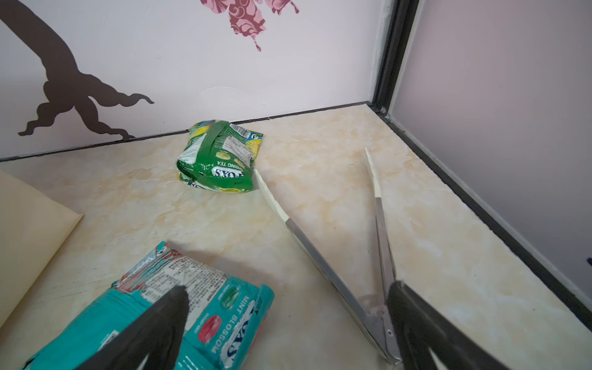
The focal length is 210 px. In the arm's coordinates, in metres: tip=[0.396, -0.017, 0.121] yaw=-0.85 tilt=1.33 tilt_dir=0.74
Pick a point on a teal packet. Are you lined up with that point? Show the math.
Teal packet: at (229, 305)
Spot straight below the gripper: (299, 357)
Error right in the picture ≈ -0.056 m
Error up in the picture ≈ 0.026 m
Picture right, in the arm's axes = (cos(yaw), sin(yaw)) = (cos(-0.85), sin(-0.85)) = (0.660, -0.751)
Picture up, in the arm's axes = (-sin(yaw), cos(yaw)) = (0.751, 0.660)
Move = error right × picture right + error up × picture up = -0.056 × (0.660, -0.751) + 0.026 × (0.751, 0.660) = (-0.017, 0.059) m
Target = tip + move = (0.396, -0.017) + (-0.017, 0.059) = (0.379, 0.042) m
Distance to move = √((-0.017)² + 0.059²) = 0.061 m
Lined up (within 0.02 m)? 0.061 ≥ 0.02, so no
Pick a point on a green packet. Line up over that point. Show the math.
Green packet: at (214, 162)
Spot straight below the gripper: (299, 357)
Error right in the picture ≈ -0.104 m
Error up in the picture ≈ 0.178 m
Picture right, in the arm's axes = (cos(yaw), sin(yaw)) = (cos(-0.85), sin(-0.85)) = (0.660, -0.751)
Picture up, in the arm's axes = (-sin(yaw), cos(yaw)) = (0.751, 0.660)
Move = error right × picture right + error up × picture up = -0.104 × (0.660, -0.751) + 0.178 × (0.751, 0.660) = (0.065, 0.196) m
Target = tip + move = (0.396, -0.017) + (0.065, 0.196) = (0.461, 0.179) m
Distance to move = √(0.065² + 0.196²) = 0.206 m
Lined up to begin with (within 0.02 m)? 0.206 ≥ 0.02, so no
